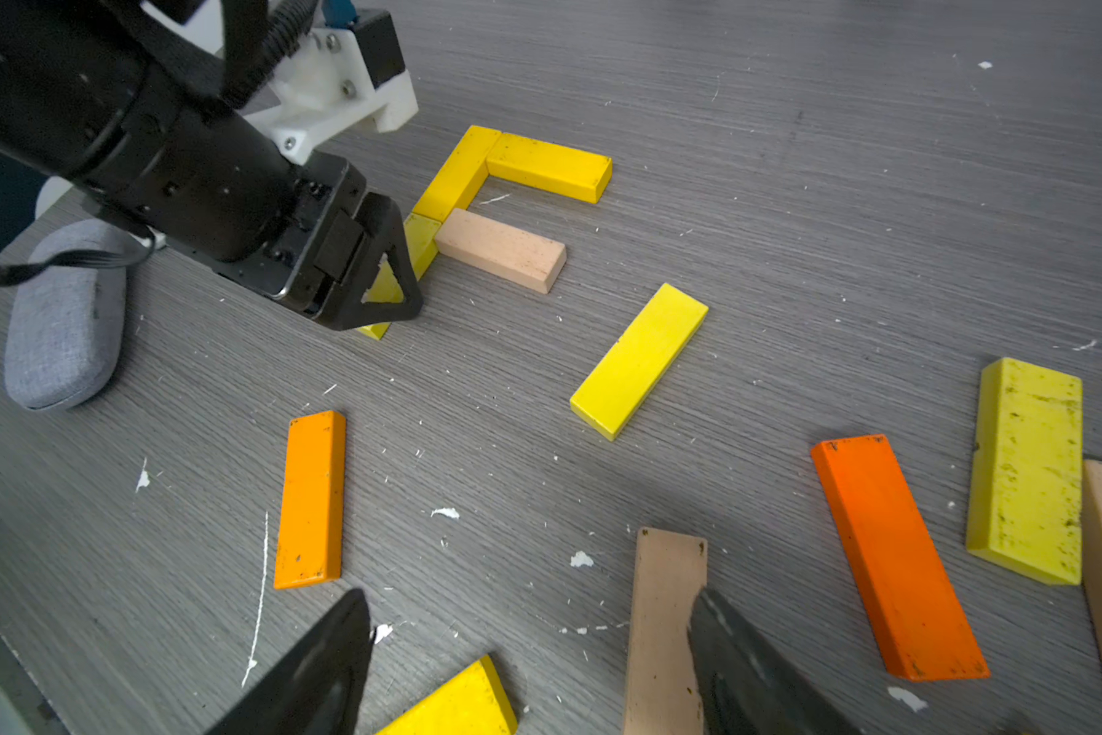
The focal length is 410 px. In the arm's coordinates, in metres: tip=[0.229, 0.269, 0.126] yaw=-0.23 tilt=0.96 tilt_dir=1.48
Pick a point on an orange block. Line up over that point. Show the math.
Orange block: at (922, 628)
Going straight down, the gripper lands at: (587, 606)
Error right in the picture ≈ 0.131 m
Error up in the picture ≈ -0.006 m
Picture right, in the arm's axes = (cos(yaw), sin(yaw)) = (cos(-0.23), sin(-0.23)) = (0.974, -0.228)
Picture up, in the arm's axes = (-sin(yaw), cos(yaw)) = (0.228, 0.974)
Move = error right · picture right + error up · picture up = 0.131 · (0.974, -0.228) + (-0.006) · (0.228, 0.974) = (0.126, -0.036) m
Target = tip + move = (0.229, 0.269) + (0.126, -0.036) = (0.355, 0.233) m
Distance to move = √(0.126² + (-0.036)²) = 0.131 m
Lined up before moving (within 0.02 m)? 0.131 ≥ 0.02, so no
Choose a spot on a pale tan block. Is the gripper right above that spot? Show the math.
Pale tan block: at (495, 247)
Going straight down, the gripper lands at: (587, 606)
Error right in the picture ≈ -0.050 m
Error up in the picture ≈ 0.198 m
Picture right, in the arm's axes = (cos(yaw), sin(yaw)) = (cos(-0.23), sin(-0.23)) = (0.974, -0.228)
Picture up, in the arm's axes = (-sin(yaw), cos(yaw)) = (0.228, 0.974)
Move = error right · picture right + error up · picture up = -0.050 · (0.974, -0.228) + 0.198 · (0.228, 0.974) = (-0.004, 0.204) m
Target = tip + move = (0.229, 0.269) + (-0.004, 0.204) = (0.225, 0.473) m
Distance to move = √((-0.004)² + 0.204²) = 0.204 m
Lined up (within 0.02 m)? 0.204 ≥ 0.02, so no
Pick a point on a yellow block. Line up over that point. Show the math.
Yellow block: at (1028, 457)
Going straight down, the gripper lands at: (587, 606)
Error right in the picture ≈ 0.193 m
Error up in the picture ≈ 0.054 m
Picture right, in the arm's axes = (cos(yaw), sin(yaw)) = (cos(-0.23), sin(-0.23)) = (0.974, -0.228)
Picture up, in the arm's axes = (-sin(yaw), cos(yaw)) = (0.228, 0.974)
Move = error right · picture right + error up · picture up = 0.193 · (0.974, -0.228) + 0.054 · (0.228, 0.974) = (0.200, 0.009) m
Target = tip + move = (0.229, 0.269) + (0.200, 0.009) = (0.429, 0.278) m
Distance to move = √(0.200² + 0.009²) = 0.200 m
Lined up before moving (within 0.02 m)? 0.200 ≥ 0.02, so no
